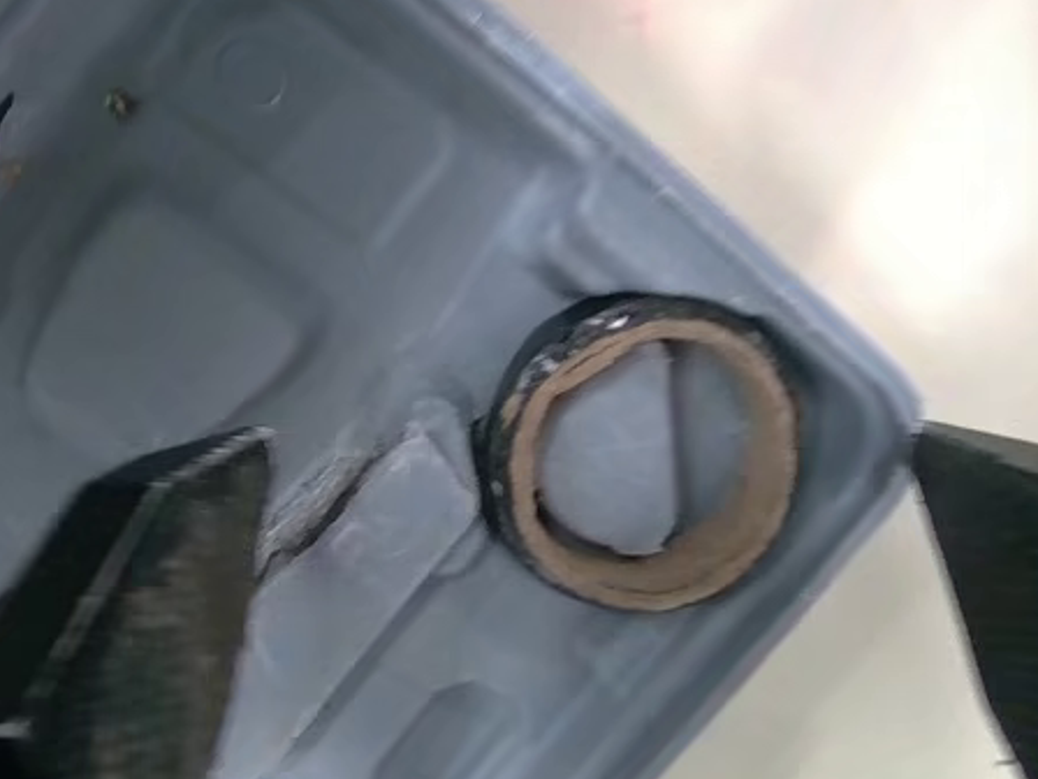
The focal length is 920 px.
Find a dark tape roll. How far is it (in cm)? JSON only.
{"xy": [578, 344], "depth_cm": 10.7}
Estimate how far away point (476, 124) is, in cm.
10.4
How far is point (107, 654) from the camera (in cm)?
6.2
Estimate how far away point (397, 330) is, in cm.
11.2
